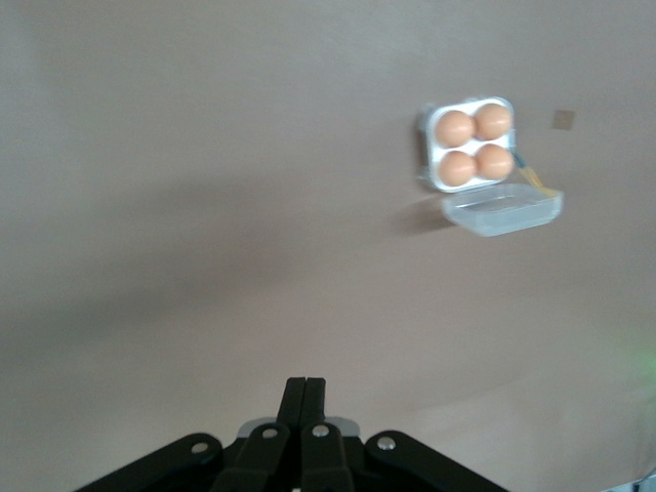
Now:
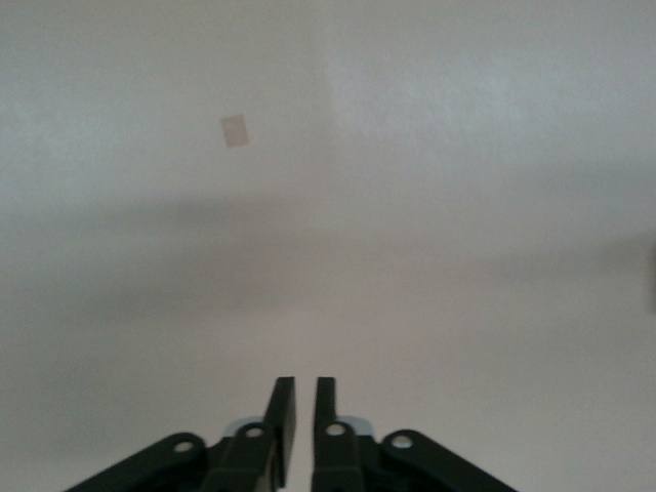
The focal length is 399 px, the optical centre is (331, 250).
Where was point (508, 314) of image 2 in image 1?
[283, 219]
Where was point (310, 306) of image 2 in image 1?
[79, 239]
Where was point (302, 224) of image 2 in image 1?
[44, 156]
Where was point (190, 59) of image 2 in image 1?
out of view
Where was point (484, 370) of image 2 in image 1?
[274, 276]
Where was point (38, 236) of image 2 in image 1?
out of view
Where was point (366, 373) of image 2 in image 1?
[158, 296]
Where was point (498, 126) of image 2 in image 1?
[221, 30]
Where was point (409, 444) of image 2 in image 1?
on the gripper
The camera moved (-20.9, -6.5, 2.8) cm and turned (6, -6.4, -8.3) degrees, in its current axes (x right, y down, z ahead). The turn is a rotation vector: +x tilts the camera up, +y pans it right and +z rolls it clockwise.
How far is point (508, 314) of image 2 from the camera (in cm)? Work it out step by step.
Match in image 1: (283, 219)
Lens distortion: small
Corrected for the turn = (283, 219) rotated by (-6, 6.4, 8.3) degrees = (330, 257)
Parallax in x = 330 - 508 = -178 px
Pixels from centre = 330 - 331 = -1 px
Depth = (focal length · move right - pixels from centre · move ahead) / parallax = (399 · (-20.9) - (-1) · 2.8) / (-178) = (-8339.1 - (-2.8)) / (-178) = -8336.3 / (-178) = 46.8 cm
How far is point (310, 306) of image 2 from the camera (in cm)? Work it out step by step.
Match in image 1: (79, 239)
Lens distortion: small
Corrected for the turn = (79, 239) rotated by (-6, 6.4, 8.3) degrees = (139, 249)
Parallax in x = 139 - 310 = -171 px
Pixels from centre = 139 - 331 = -192 px
Depth = (focal length · move right - pixels from centre · move ahead) / parallax = (399 · (-20.9) - (-192) · 2.8) / (-171) = (-8339.1 - (-537.6)) / (-171) = -7801.5 / (-171) = 45.6 cm
